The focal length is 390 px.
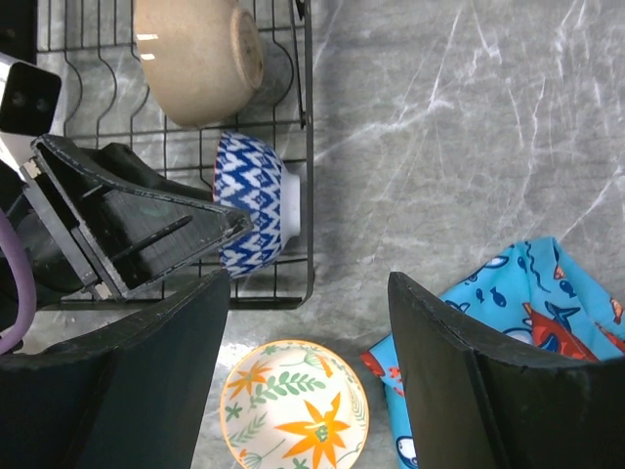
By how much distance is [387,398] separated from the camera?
1.101ft

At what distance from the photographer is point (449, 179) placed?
13.99 inches

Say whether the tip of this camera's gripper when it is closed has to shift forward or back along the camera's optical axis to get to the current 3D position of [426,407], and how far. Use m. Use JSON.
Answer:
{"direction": "back", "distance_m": 0.056}

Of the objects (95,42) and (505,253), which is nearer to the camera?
(505,253)

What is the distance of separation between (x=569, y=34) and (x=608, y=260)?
0.208 meters

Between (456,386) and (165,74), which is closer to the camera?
(456,386)

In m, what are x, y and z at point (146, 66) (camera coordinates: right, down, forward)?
(-0.123, -0.118, 0.271)

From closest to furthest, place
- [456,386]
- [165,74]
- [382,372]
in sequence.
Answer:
[456,386], [165,74], [382,372]

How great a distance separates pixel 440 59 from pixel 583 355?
0.927ft

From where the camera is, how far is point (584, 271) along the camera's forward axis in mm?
319

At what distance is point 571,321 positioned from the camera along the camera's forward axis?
0.988 ft

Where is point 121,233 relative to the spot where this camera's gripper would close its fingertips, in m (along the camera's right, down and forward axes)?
(-0.109, -0.018, 0.071)

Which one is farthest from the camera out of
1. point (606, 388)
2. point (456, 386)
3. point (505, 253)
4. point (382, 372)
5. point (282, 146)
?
point (282, 146)

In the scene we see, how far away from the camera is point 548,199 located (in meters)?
0.345

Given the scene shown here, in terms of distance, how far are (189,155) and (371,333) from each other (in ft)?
0.813

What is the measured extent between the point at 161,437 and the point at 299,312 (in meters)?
0.280

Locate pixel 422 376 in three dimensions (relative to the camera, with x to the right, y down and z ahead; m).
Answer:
(0.026, 0.037, 0.097)

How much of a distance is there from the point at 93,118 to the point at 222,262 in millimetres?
253

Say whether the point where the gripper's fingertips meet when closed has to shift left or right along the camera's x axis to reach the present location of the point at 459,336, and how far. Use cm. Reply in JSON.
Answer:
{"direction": "right", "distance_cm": 3.6}

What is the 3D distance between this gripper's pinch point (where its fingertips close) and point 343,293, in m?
0.218

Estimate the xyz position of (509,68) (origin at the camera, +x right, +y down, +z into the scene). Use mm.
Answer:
(176, -152, 354)

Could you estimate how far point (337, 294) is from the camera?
1.188 ft

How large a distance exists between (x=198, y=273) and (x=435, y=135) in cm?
26.1

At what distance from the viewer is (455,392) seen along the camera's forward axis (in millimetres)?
73

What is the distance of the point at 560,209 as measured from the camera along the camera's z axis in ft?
1.125

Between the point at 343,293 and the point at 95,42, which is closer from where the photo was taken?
the point at 343,293

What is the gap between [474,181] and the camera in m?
0.353
